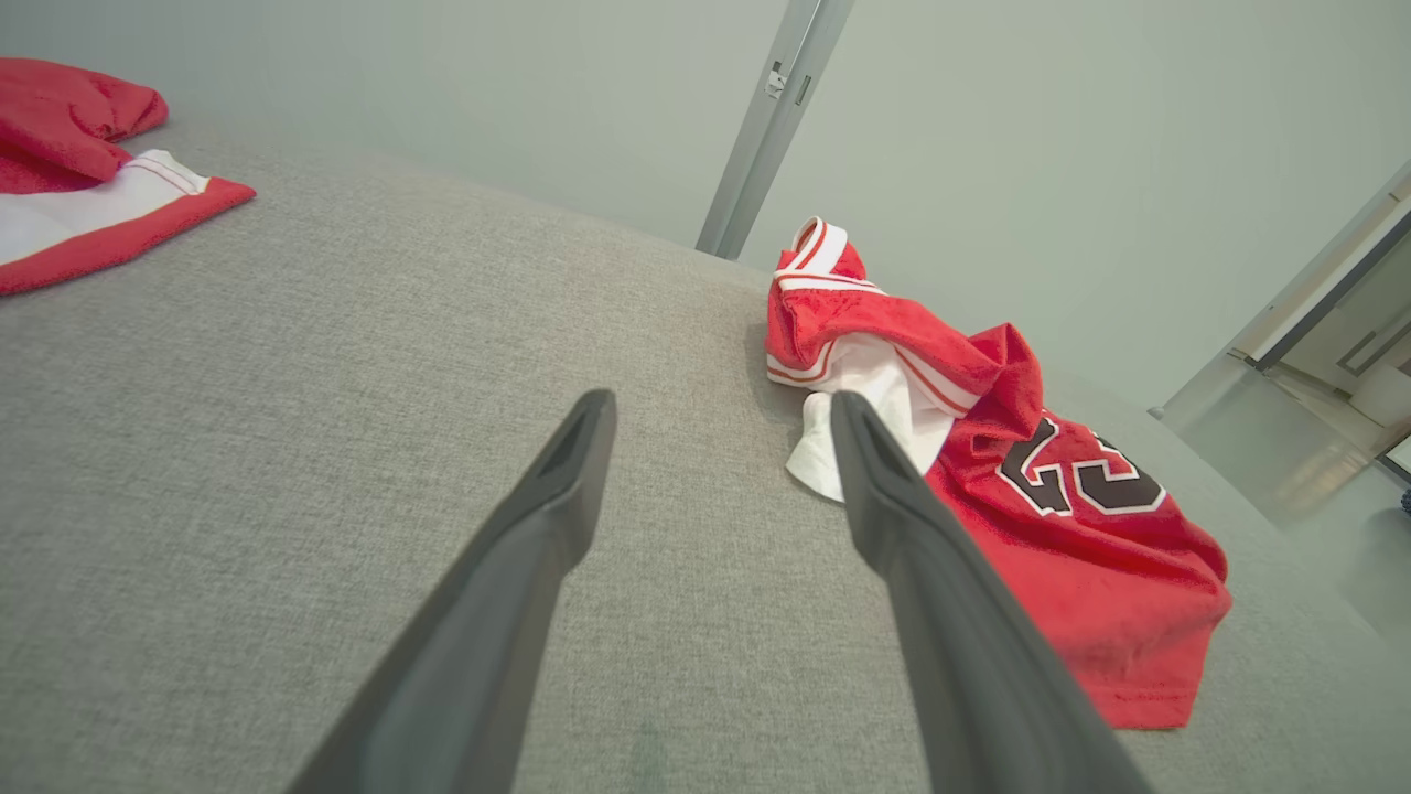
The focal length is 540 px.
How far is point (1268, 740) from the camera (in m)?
0.250
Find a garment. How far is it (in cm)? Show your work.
Pixel: (1109, 566)
Edge pixels: (770, 296), (1207, 641)
Span in the image = sqrt((1207 - 770)^2 + (641 - 296)^2) = 557 px
Actual span: about 27.5 cm
Depth = focal length * actual span / span in the image = 540 * 27.5 / 557 = 26.7 cm
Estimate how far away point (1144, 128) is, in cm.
73.3
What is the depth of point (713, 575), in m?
0.200
